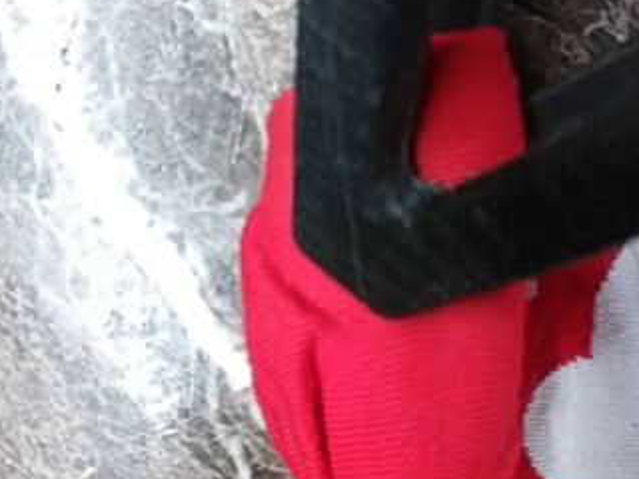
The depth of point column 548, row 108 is 71 millimetres.
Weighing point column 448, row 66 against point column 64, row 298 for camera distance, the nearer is point column 448, row 66.
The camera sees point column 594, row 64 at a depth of 71 millimetres.
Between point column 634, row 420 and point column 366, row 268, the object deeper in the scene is point column 634, row 420.
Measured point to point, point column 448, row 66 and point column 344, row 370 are 34 millimetres apart.
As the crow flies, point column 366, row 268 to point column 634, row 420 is 52 millimetres.
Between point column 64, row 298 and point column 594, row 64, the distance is 80 millimetres.
